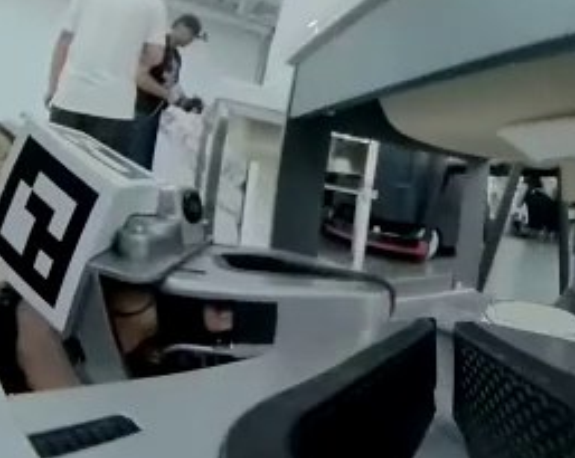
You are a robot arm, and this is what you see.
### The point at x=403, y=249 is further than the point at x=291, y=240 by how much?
832 mm.

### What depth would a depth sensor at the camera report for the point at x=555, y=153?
190 mm.

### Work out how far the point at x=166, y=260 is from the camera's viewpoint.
165 mm.

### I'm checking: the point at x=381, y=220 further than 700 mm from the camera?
Yes.

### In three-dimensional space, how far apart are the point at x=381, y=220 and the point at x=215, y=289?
1205 mm.

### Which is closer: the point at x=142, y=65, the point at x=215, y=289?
The point at x=215, y=289.

